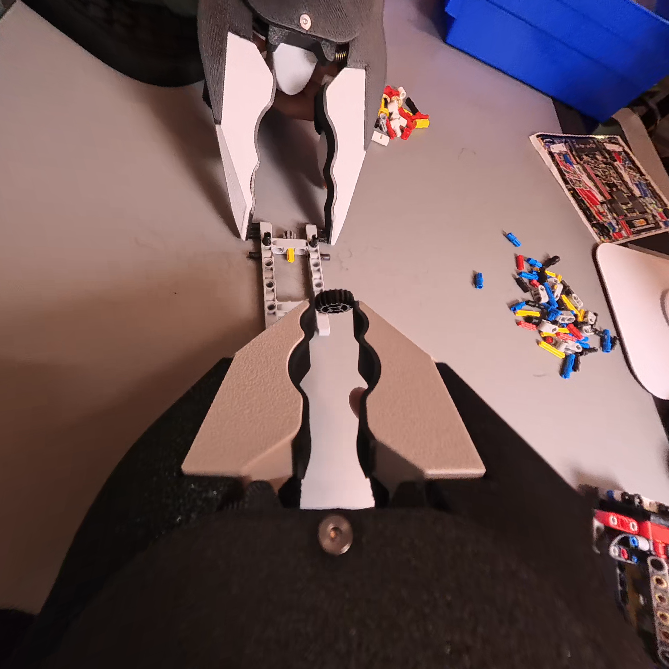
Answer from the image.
true distance the partly built red model located at 644,546 to the instruction booklet located at 606,185: 40.5 cm
sensor-to-black gear located at 333,301 distance: 14.8 cm
nearest pick (the partly built red model located at 644,546, the instruction booklet located at 606,185): the partly built red model
farther of the spot at 383,491 and the spot at 521,356: the spot at 521,356
d_depth(the spot at 387,174, the spot at 88,406): 11.5 cm
the spot at 415,421 depth from viewpoint: 7.5 cm
3D dist the black gear located at 333,301 to the spot at 88,406: 13.5 cm
